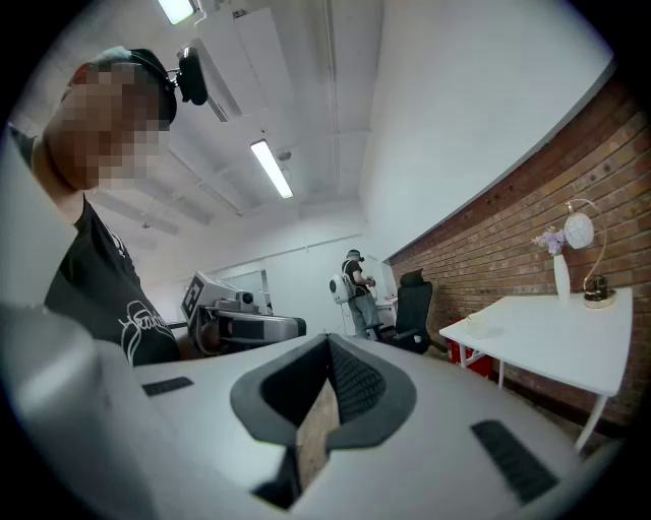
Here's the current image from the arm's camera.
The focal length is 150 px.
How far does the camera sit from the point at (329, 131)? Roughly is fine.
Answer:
186 centimeters
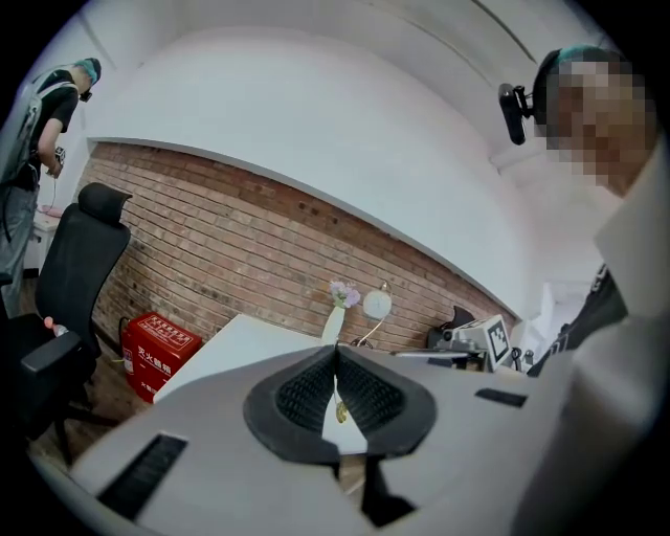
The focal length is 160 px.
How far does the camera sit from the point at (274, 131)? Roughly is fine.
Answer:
60 centimeters
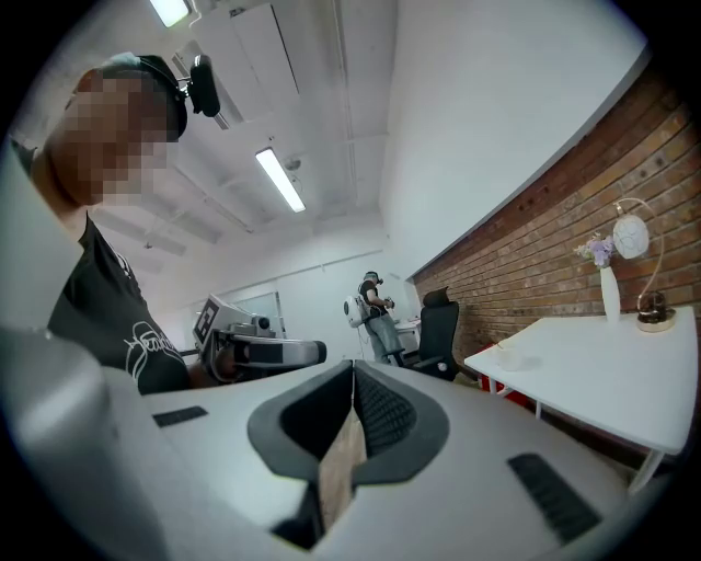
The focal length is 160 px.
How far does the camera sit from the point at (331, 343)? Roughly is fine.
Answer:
302 centimeters
